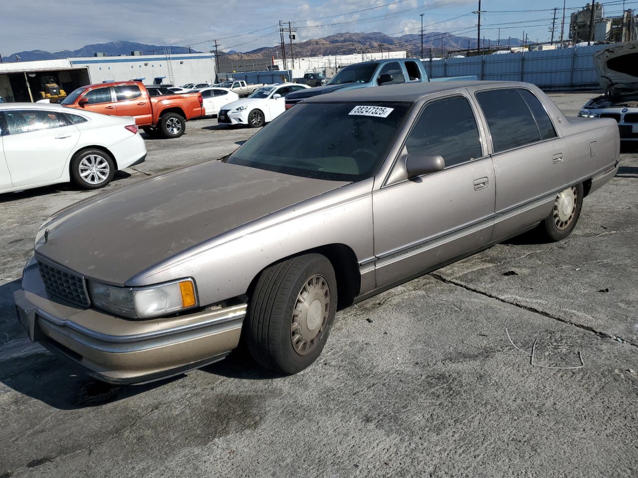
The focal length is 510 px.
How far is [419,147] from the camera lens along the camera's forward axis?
11.3ft

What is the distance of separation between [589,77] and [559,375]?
111 ft

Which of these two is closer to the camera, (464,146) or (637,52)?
(464,146)

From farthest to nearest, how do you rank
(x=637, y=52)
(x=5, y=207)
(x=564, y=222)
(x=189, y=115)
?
(x=189, y=115), (x=637, y=52), (x=5, y=207), (x=564, y=222)

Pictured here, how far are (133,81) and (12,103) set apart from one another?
8.27 meters

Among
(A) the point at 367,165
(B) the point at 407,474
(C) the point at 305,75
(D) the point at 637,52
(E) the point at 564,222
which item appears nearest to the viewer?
(B) the point at 407,474

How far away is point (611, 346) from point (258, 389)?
2132 mm

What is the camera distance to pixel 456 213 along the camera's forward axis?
3.60m

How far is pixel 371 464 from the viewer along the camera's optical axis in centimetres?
229

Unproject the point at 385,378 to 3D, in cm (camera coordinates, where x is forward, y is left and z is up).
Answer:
(292, -38, -79)

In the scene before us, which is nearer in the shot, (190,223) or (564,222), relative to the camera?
(190,223)

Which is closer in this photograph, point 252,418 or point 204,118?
point 252,418

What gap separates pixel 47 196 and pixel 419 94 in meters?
6.67

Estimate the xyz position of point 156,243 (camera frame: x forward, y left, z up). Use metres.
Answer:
(2.61, 0.83, -0.02)

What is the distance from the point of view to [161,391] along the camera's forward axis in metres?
2.92

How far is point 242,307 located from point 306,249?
1.56 feet

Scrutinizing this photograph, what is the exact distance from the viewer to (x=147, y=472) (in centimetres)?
231

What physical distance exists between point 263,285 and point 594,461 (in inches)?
67.5

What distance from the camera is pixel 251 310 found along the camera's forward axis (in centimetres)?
267

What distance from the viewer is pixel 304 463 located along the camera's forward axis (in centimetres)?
231

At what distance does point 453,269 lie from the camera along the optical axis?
445 cm

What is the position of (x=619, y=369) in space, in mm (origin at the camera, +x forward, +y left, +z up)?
(2879, -1686, -734)

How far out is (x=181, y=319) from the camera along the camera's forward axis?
97.6 inches
